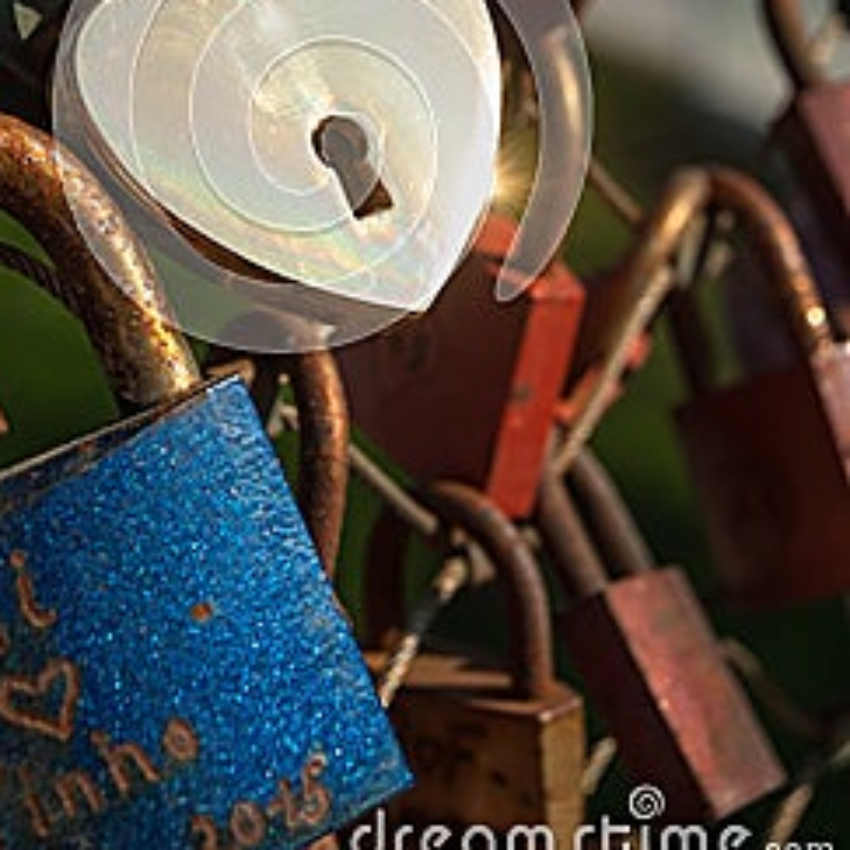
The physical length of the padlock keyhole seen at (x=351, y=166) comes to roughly 1 cm.
